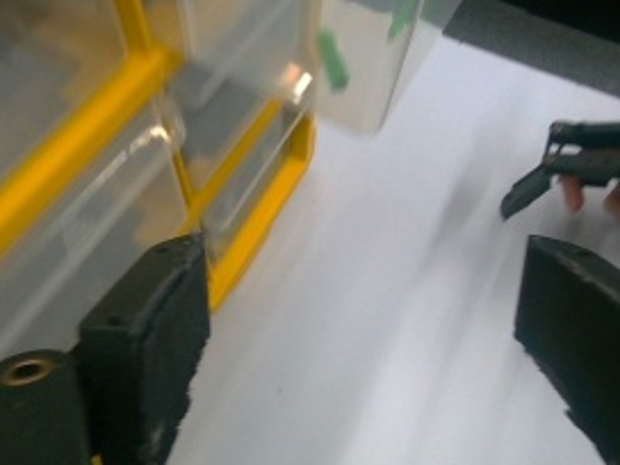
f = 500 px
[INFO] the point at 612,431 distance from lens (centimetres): 7.2
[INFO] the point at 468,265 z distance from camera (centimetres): 38.5
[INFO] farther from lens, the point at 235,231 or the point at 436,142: point at 436,142
